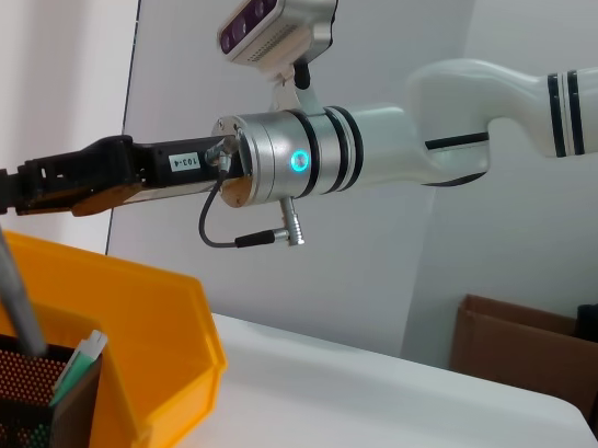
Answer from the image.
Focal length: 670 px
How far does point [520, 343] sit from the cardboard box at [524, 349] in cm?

3

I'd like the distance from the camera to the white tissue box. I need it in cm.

no white tissue box in this image

